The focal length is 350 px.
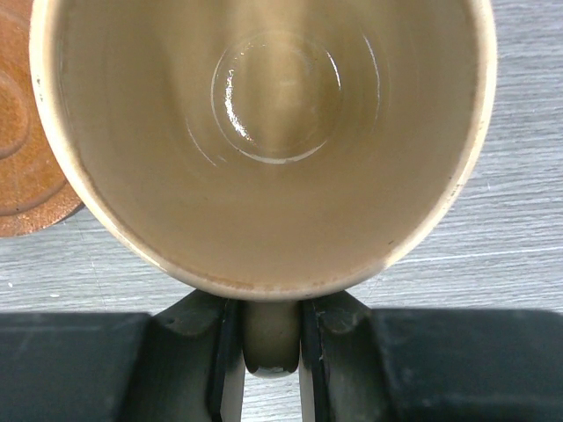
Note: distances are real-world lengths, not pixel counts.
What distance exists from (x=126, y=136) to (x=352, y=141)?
0.250 feet

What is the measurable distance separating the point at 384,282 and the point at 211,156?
11.1 cm

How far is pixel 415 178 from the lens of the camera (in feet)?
0.288

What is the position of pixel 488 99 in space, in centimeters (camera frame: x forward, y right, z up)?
(7.6, 4.7, 2.6)

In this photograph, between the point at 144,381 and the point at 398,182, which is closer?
the point at 144,381

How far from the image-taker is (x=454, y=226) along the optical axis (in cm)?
17.6

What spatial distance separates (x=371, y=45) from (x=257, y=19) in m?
0.048

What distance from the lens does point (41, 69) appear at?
67 millimetres

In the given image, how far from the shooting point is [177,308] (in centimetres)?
8.3

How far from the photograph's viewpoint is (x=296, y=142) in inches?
5.86

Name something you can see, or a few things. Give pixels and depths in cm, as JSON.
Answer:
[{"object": "tan cup", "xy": [264, 132], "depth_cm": 14.8}]

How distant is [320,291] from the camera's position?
0.080 meters

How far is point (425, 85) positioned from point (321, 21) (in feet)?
0.186

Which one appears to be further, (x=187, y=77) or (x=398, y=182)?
(x=187, y=77)

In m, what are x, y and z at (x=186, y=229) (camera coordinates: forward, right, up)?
(0.092, -0.024, -0.004)

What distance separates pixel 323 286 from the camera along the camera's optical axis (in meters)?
0.079

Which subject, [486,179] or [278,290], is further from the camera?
[486,179]

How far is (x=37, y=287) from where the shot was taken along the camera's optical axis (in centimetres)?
17.2
